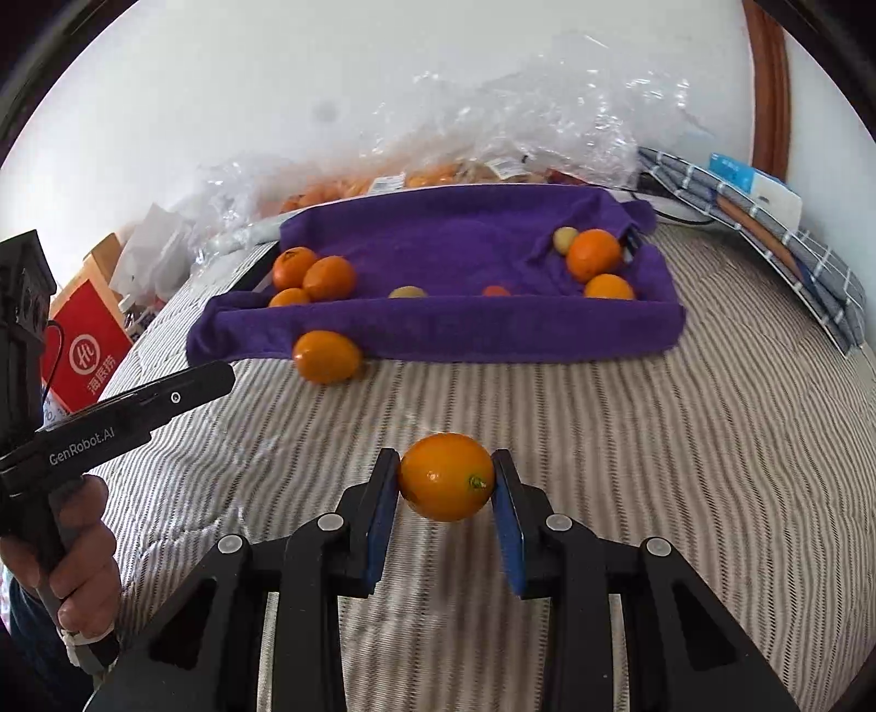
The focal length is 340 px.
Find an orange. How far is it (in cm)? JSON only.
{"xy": [445, 477], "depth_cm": 10.1}
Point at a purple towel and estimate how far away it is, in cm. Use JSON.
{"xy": [460, 235], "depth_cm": 29.4}
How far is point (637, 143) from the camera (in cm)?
26.2
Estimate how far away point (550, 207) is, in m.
0.291
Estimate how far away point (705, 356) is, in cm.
16.8
